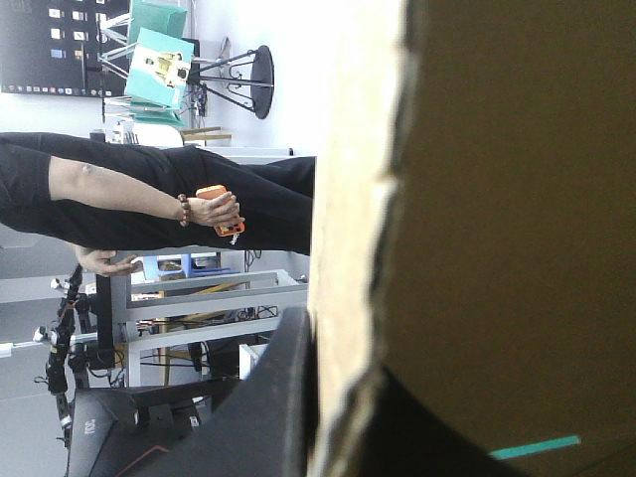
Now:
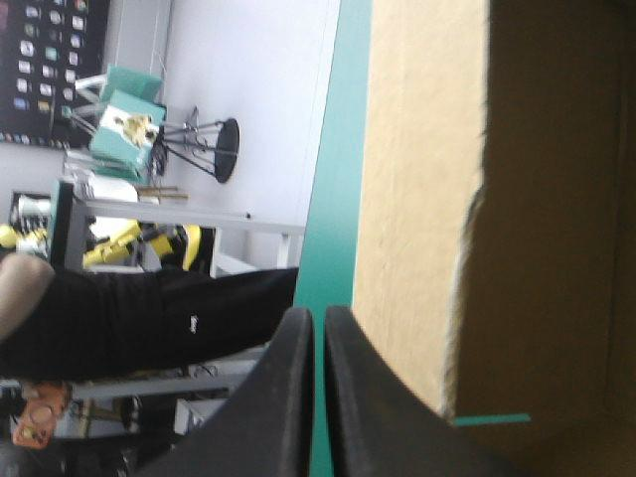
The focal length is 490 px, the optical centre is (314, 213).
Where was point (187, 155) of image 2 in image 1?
[223, 92]
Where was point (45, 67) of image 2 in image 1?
[75, 11]
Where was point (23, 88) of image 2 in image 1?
[57, 38]
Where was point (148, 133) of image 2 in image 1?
[180, 71]
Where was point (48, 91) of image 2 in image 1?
[81, 38]
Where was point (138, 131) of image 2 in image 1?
[170, 70]
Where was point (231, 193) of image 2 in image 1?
[271, 128]
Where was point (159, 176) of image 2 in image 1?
[202, 117]
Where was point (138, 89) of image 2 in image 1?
[163, 24]
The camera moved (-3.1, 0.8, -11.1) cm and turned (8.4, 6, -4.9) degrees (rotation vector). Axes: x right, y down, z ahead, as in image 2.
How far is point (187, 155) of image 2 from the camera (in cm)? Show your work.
Same point in image 1: (223, 92)
Lens distortion: small
Without the rotation = (223, 92) rotated by (-8.4, -6, 4.9) degrees = (180, 155)
Shift in x = 180 - 187 = -7 px, too small to triangulate
Estimated depth ~ 489.5 cm
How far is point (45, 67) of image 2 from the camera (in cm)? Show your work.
Same point in image 1: (75, 11)
Lens distortion: small
Without the rotation = (75, 11) rotated by (-8.4, -6, 4.9) degrees = (38, 61)
Shift in x = 38 - 45 = -7 px, too small to triangulate
Estimated depth ~ 469.7 cm
